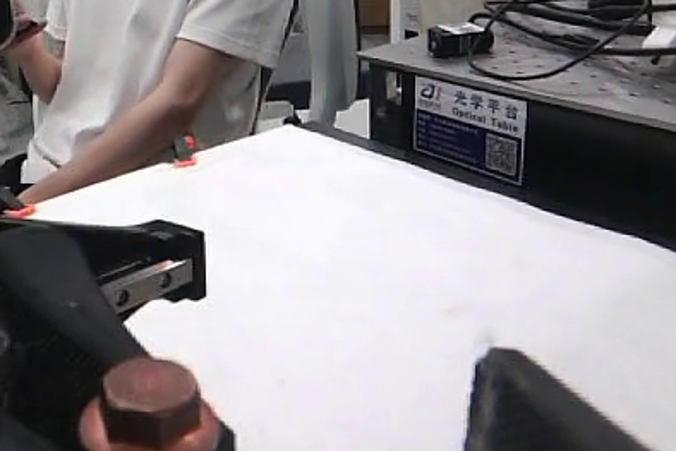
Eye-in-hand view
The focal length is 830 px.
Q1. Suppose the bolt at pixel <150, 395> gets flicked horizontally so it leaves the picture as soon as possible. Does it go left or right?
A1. left

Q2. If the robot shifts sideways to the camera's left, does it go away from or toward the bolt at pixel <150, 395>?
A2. toward

